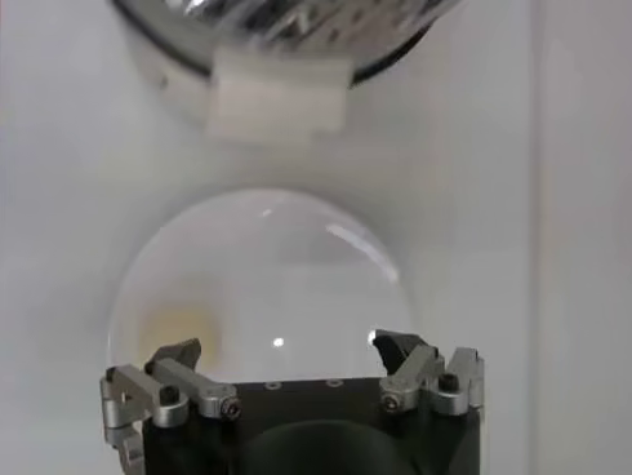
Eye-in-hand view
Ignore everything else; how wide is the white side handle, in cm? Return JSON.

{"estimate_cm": 5.5}

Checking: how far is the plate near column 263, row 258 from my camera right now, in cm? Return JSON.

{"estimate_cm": 46.4}

